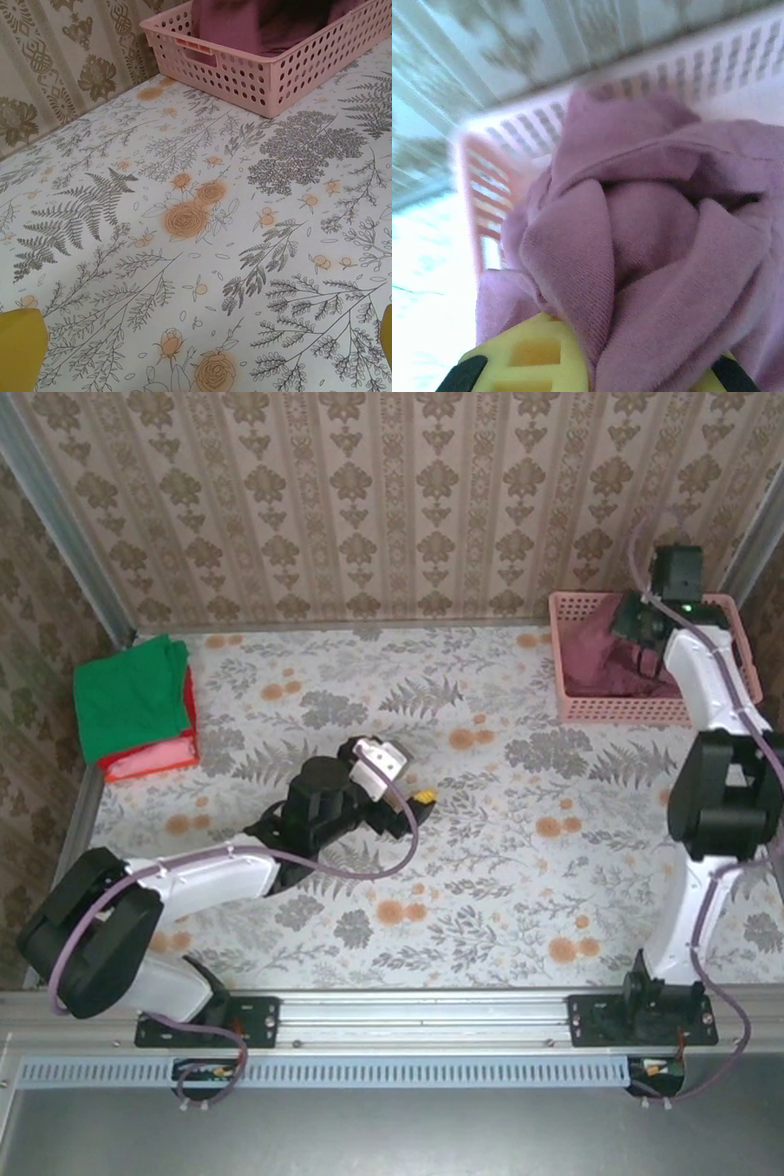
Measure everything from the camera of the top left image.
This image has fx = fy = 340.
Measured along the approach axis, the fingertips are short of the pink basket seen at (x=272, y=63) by 31.7 centimeters.
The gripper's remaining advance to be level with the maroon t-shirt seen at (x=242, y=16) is 43.1 centimeters.
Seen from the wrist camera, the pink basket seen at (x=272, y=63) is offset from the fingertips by 6.8 centimeters right.
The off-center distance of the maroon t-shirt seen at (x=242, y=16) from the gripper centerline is 4.4 centimeters right.
